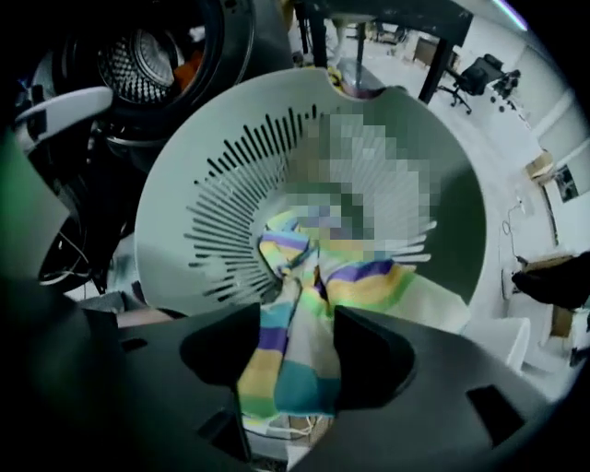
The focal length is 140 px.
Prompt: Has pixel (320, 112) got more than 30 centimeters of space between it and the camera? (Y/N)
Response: N.

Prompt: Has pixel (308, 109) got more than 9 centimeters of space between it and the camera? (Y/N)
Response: Y.

